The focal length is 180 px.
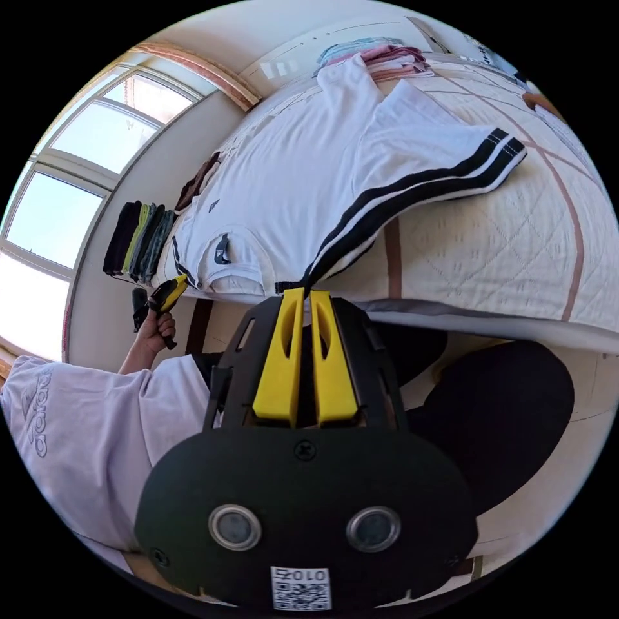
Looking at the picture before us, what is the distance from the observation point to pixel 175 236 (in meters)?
0.62

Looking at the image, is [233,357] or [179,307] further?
[179,307]

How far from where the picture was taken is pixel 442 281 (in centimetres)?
15.7

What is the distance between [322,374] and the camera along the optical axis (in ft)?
0.24

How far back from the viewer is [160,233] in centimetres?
81.1

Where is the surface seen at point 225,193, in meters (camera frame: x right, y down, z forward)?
(-0.229, -0.334, 0.392)

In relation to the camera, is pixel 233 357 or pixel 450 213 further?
pixel 450 213

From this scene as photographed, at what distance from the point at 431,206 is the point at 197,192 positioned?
96.7cm

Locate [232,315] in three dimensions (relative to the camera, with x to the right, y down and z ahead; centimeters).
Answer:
(-71.1, -1.6, 156.1)

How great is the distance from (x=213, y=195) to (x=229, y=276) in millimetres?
348

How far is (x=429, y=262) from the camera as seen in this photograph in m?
0.16

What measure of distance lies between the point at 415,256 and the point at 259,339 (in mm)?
171

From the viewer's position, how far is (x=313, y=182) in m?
0.22

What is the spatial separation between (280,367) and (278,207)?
262 millimetres

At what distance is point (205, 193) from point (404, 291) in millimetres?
790

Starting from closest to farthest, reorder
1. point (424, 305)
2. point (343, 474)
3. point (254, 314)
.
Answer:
point (343, 474)
point (254, 314)
point (424, 305)

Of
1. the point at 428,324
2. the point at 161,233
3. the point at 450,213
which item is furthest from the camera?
the point at 161,233

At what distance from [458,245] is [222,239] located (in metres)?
0.38

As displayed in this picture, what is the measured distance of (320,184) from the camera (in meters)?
0.21

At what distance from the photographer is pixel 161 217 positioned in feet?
2.59

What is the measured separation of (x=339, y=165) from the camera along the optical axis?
7.69 inches

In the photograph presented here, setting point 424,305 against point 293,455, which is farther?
point 424,305

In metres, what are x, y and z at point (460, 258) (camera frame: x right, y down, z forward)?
(0.147, -0.057, 0.134)
